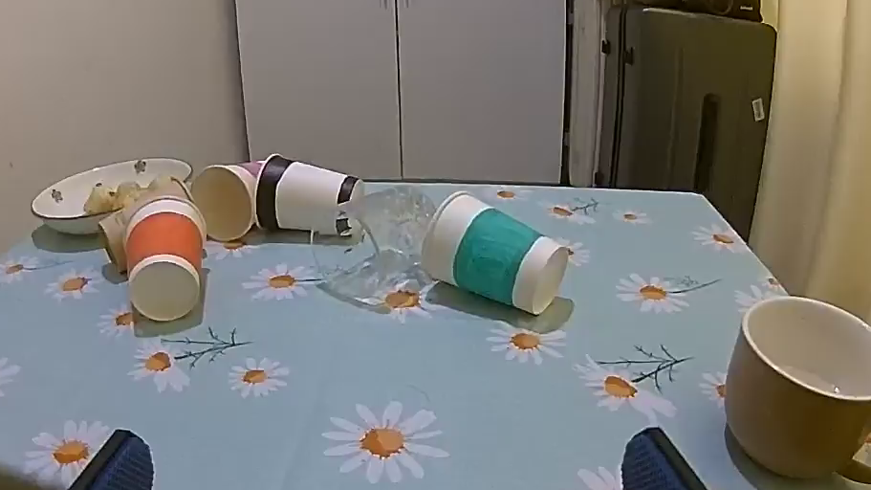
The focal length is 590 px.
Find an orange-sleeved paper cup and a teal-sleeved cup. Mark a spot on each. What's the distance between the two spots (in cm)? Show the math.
Orange-sleeved paper cup: pixel (163, 242), depth ~ 42.8 cm
Teal-sleeved cup: pixel (483, 251), depth ~ 41.0 cm
Gap across the image ~ 23.8 cm
Depth gap = 42.8 - 41.0 = 1.8 cm
Total distance = sqrt(gap across the image**2 + depth gap**2) = sqrt(23.8**2 + 1.8**2) = 23.9 cm
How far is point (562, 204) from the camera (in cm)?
61.5
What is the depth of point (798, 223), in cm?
108.4
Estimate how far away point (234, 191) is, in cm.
54.1
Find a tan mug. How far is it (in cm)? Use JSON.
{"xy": [791, 424], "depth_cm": 22.9}
